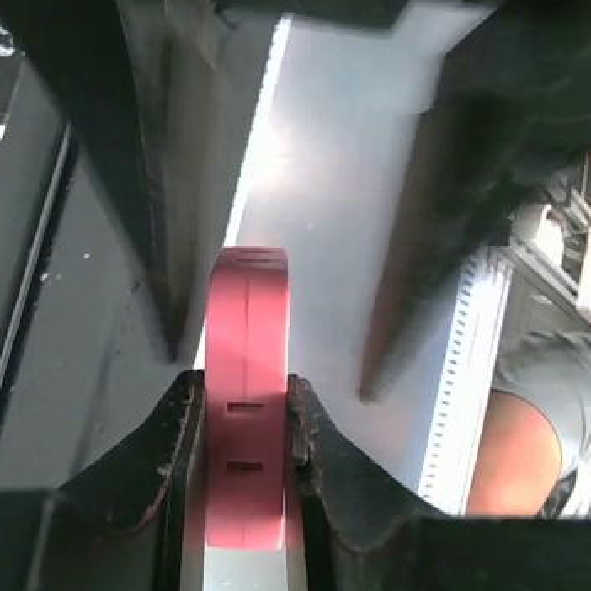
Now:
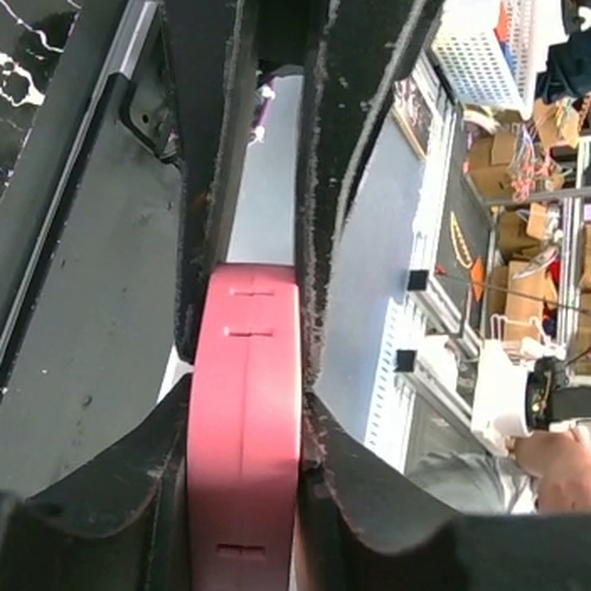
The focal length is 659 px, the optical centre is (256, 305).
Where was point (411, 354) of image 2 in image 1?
[507, 226]
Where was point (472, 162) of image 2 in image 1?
out of view
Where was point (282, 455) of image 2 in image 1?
moved
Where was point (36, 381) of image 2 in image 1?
[78, 266]
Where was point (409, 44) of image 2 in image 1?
moved
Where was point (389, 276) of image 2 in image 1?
hidden
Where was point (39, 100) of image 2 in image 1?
out of view
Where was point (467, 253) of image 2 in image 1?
hidden
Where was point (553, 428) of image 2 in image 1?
out of view
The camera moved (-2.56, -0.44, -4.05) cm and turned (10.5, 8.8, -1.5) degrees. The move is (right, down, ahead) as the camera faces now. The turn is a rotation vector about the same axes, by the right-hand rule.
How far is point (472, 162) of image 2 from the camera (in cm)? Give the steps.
Same point in image 1: out of view, so can't triangulate
Depth: about 372.2 cm
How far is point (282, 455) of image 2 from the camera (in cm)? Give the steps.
Same point in image 1: it moved, so can't triangulate
Depth: about 9.6 cm
